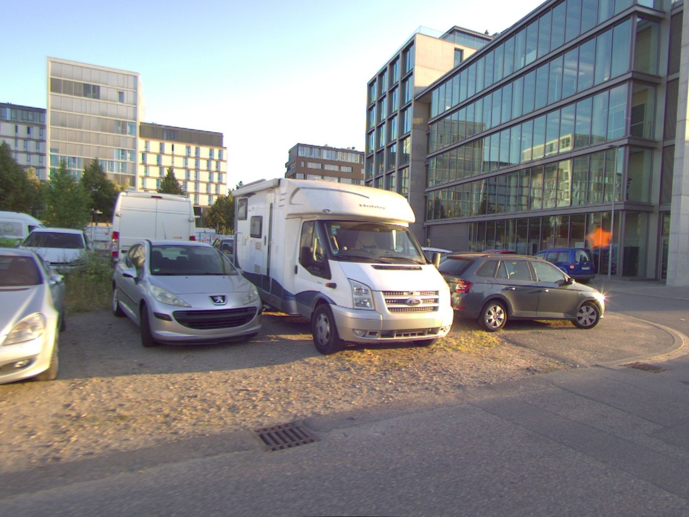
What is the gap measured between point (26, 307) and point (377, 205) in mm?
4704

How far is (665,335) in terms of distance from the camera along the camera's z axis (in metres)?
8.33

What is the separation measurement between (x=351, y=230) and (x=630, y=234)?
23.2 m

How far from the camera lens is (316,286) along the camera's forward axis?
616 cm

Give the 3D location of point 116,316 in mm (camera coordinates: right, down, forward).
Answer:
(-4170, 1023, 7822)

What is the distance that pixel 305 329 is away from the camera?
24.5 feet

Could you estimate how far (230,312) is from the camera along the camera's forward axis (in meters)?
6.07

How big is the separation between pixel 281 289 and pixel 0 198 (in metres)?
63.0

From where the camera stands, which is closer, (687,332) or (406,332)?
(406,332)

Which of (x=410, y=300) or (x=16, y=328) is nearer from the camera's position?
(x=16, y=328)

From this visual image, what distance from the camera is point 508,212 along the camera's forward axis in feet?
105

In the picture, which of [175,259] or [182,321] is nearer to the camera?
[182,321]

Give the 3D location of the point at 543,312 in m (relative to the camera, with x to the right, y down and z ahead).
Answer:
(4.14, 1.08, 8.71)

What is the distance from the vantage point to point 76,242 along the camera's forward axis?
1104 cm

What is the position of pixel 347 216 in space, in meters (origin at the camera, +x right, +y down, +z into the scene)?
(0.04, -0.64, 6.75)

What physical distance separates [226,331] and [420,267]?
2.95 metres

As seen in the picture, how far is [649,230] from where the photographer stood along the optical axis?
23.9 meters

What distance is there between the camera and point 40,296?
476 cm

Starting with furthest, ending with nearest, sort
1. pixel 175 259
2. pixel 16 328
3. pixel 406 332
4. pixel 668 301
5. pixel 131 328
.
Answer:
1. pixel 668 301
2. pixel 175 259
3. pixel 131 328
4. pixel 406 332
5. pixel 16 328

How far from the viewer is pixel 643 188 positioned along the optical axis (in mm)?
24177

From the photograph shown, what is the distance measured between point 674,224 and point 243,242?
21418mm

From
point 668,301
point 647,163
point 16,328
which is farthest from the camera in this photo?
point 647,163

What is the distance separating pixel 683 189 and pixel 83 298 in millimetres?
25334
